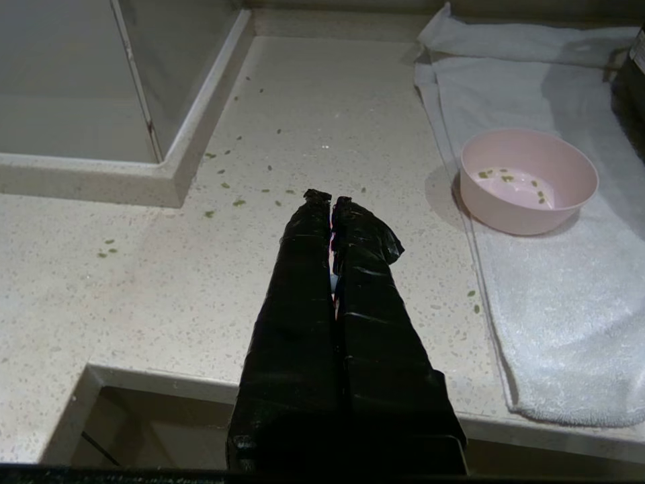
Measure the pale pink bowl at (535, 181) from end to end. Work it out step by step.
Real size ~ 12.1 cm
Edges: (460, 181), (598, 181)
Size in the image = 598 - 460 = 138 px
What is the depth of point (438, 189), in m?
0.46
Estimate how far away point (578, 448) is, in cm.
31.5
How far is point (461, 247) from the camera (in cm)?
40.9
